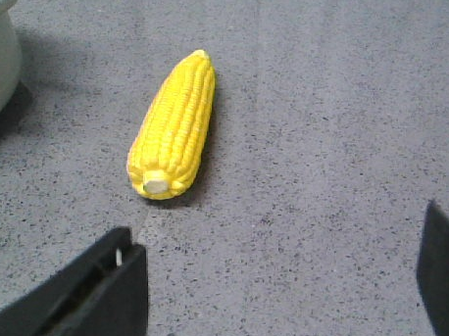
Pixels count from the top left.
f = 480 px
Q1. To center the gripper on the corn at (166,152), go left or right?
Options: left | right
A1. left

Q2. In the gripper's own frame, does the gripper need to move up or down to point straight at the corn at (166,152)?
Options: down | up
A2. down

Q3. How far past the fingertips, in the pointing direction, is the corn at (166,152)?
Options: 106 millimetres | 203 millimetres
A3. 203 millimetres

